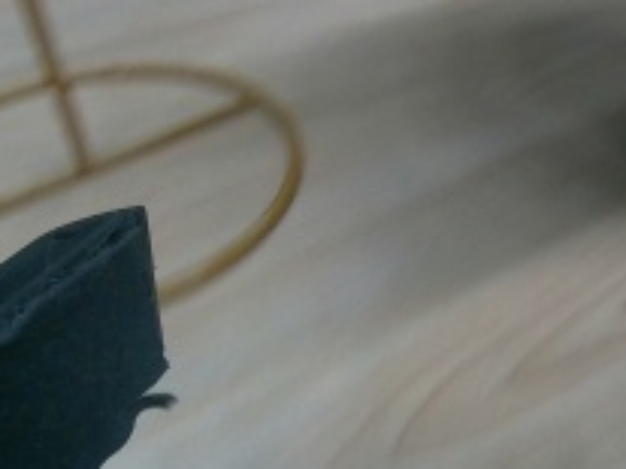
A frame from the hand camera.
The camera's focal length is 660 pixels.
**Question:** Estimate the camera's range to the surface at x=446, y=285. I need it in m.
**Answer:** Somewhere near 0.209 m.

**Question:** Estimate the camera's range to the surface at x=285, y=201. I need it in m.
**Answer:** Somewhere near 0.242 m.

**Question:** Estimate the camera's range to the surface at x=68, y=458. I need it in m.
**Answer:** Somewhere near 0.074 m.

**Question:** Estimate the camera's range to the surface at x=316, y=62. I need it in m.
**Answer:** Somewhere near 0.327 m.

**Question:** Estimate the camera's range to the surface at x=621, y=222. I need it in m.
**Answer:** Somewhere near 0.223 m.

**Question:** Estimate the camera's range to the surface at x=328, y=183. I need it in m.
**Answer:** Somewhere near 0.253 m.

